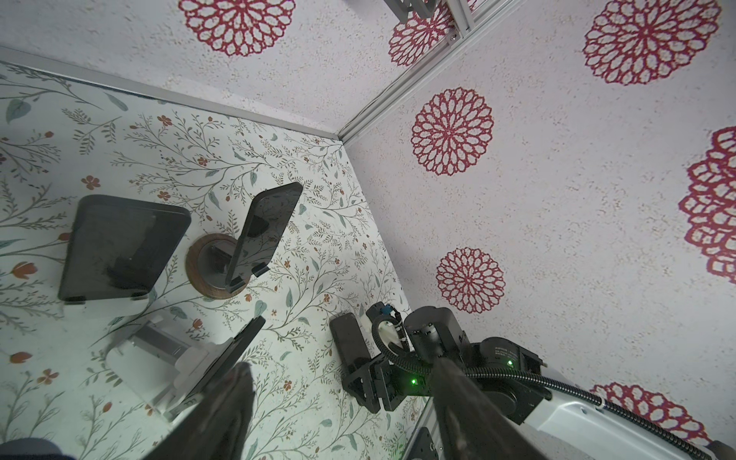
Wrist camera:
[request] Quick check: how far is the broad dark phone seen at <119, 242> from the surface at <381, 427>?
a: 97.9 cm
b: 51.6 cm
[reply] b
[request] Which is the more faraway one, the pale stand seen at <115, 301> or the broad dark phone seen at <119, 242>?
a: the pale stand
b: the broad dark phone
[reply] a
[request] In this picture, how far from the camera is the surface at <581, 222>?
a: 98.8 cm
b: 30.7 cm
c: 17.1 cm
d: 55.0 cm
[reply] d
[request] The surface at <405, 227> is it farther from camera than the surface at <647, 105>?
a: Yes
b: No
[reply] a
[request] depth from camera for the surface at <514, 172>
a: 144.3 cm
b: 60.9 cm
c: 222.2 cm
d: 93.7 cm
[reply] b
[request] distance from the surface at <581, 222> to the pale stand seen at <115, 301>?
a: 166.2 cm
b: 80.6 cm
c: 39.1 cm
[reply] b
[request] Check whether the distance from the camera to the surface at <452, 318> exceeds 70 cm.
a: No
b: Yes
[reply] a
